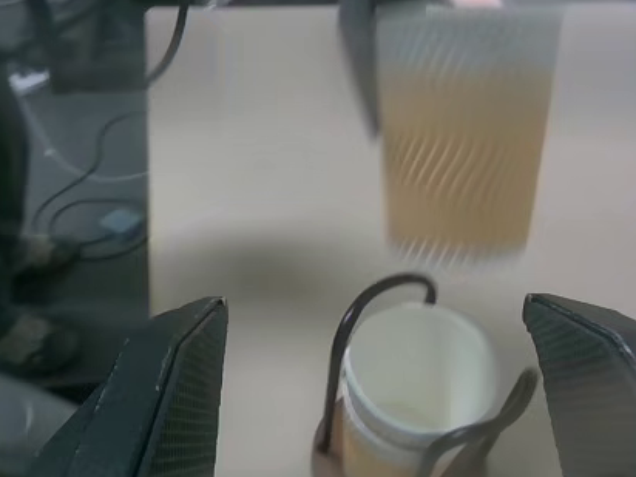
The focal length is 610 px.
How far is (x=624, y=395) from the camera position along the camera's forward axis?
0.072 metres

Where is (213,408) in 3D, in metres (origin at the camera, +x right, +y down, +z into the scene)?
(-0.015, 0.025, 0.090)

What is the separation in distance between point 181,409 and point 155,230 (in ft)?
1.323

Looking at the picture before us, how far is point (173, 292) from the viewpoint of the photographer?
1.373 feet

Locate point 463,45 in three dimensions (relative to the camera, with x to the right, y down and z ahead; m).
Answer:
(0.048, -0.064, 0.203)

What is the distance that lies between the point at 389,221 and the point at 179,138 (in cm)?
34.0

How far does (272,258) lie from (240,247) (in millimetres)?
26

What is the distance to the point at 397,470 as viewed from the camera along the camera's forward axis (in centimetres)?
27.8

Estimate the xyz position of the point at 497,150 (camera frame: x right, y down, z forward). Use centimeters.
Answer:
(6.3, -3.1, 21.4)

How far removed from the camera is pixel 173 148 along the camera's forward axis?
1.731 feet

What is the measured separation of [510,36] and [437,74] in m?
0.026

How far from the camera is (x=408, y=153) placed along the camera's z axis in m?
0.223

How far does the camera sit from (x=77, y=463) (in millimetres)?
63

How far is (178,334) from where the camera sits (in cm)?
8.0

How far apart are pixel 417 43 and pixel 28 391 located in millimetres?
422

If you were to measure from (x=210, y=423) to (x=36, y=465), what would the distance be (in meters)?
0.028

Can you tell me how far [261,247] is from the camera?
0.456 meters

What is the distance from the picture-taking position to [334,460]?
0.340 metres
